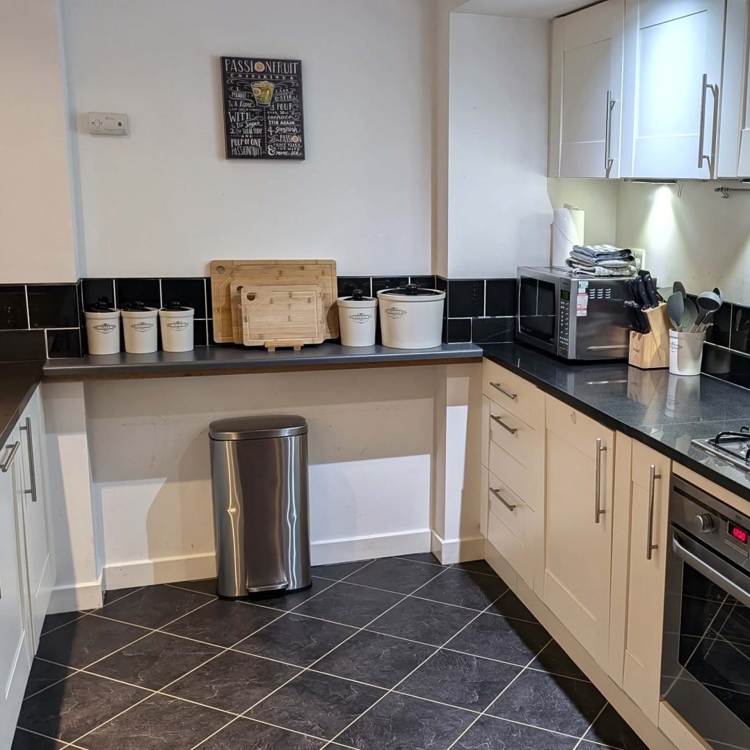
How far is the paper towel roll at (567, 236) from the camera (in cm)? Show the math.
Edges: (565, 205), (563, 267)
True span ≈ 24.3 cm
Span in pixels = √((565 - 563)² + (267 - 205)²) = 62 px
Focal length ≈ 940 px
Depth = focal length · true span / span in pixels = 940 · 24.3 / 62 = 368.4 cm
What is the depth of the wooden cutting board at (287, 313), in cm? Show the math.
Edges: (241, 318), (324, 318)
True span ≈ 30.7 cm
Span in pixels = 324 - 241 = 83 px
Depth = focal length · true span / span in pixels = 940 · 30.7 / 83 = 347.7 cm
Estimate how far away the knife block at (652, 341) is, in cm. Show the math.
Edges: (650, 308), (649, 369)
True span ≈ 20.9 cm
Span in pixels = √((650 - 649)² + (369 - 308)²) = 61 px
Depth = focal length · true span / span in pixels = 940 · 20.9 / 61 = 322.1 cm
